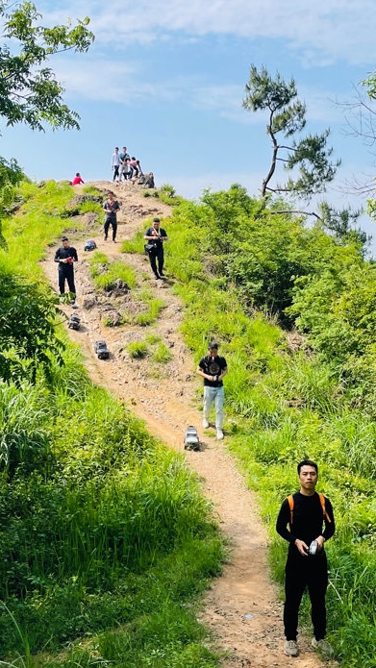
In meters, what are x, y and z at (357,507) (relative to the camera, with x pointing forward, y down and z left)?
(8.08, 2.13, -2.10)

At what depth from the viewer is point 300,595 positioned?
5.57 metres

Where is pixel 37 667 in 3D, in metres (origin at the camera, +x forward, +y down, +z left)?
(5.29, 2.61, 1.19)

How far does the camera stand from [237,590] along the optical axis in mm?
6670

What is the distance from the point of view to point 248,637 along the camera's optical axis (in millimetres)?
5780

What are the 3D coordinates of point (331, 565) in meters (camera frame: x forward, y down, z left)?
(6.61, 2.30, -1.44)

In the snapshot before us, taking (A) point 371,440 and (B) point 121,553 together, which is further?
(A) point 371,440

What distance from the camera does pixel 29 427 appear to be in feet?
29.6

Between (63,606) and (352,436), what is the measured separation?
543 cm

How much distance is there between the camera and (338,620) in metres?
5.89

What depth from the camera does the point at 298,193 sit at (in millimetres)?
27160

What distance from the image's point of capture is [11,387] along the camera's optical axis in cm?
954

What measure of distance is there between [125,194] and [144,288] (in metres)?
10.9

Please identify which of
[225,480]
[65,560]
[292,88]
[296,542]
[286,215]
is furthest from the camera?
[292,88]

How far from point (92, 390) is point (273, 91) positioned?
20.5 metres

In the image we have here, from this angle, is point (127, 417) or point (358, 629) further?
point (127, 417)

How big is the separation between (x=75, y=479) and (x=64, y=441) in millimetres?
820

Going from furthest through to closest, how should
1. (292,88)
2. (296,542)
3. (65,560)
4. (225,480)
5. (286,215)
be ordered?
(292,88) → (286,215) → (225,480) → (65,560) → (296,542)

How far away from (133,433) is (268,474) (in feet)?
7.06

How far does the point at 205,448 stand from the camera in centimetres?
1037

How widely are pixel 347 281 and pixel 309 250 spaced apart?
3.39 meters

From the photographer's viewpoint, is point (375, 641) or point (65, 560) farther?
point (65, 560)

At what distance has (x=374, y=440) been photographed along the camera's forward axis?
32.4 feet
